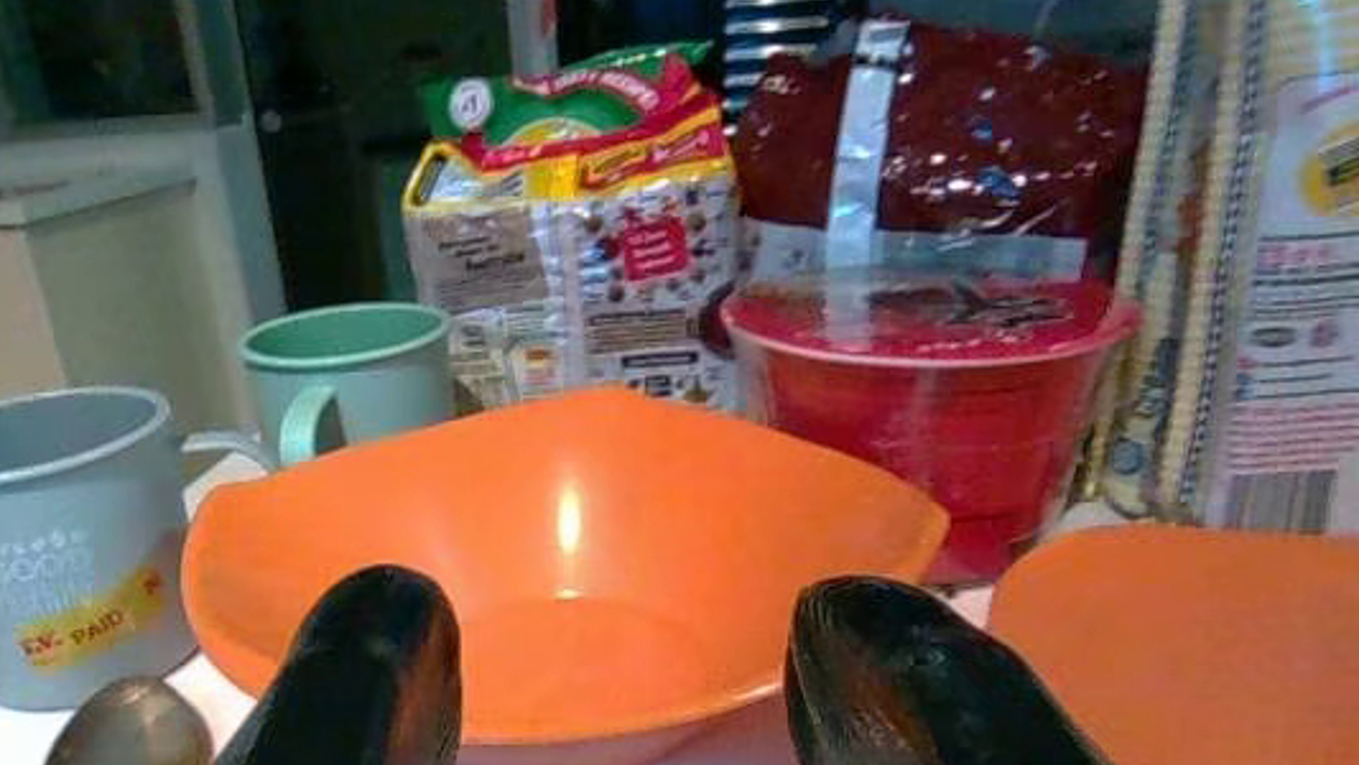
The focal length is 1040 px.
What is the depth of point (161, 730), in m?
0.28
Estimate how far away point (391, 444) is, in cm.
33.3
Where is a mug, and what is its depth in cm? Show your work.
Pixel: (342, 376)
Edge pixels: (255, 399), (447, 345)
Span in pixels = sqrt((447 - 255)^2 + (399 - 345)^2) = 199 px
Actual span ≈ 7.0 cm
Depth = focal length * actual span / span in pixels = 1040 * 7.0 / 199 = 36.6 cm
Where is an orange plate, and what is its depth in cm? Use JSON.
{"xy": [620, 541], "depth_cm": 32.2}
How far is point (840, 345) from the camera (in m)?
0.30
